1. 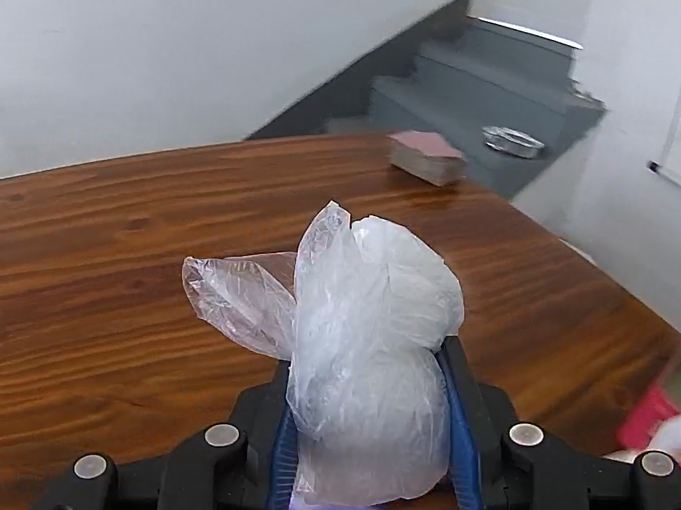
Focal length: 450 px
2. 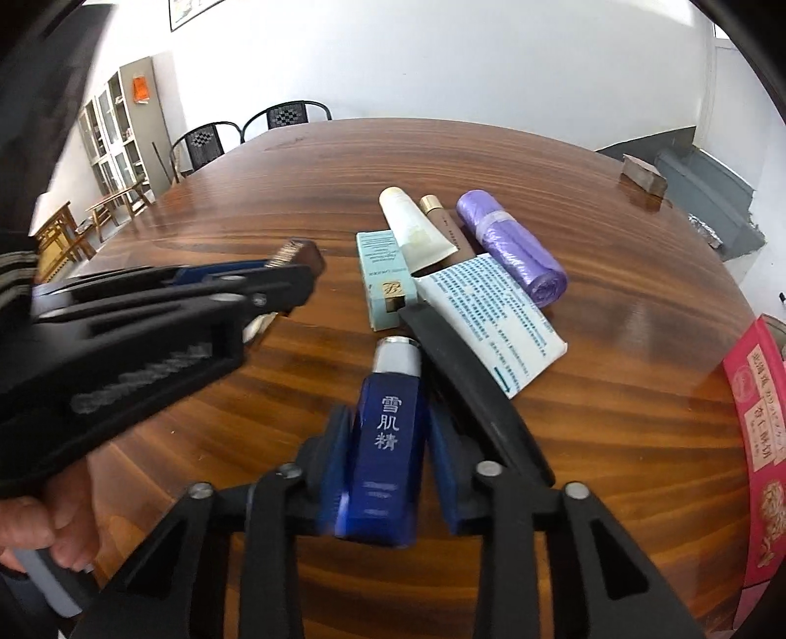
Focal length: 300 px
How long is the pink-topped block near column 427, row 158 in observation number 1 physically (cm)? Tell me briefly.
Roughly 12.3 centimetres at its longest.
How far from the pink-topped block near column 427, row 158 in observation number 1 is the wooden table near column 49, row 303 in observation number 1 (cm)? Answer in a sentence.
It comes to 50.1 centimetres.
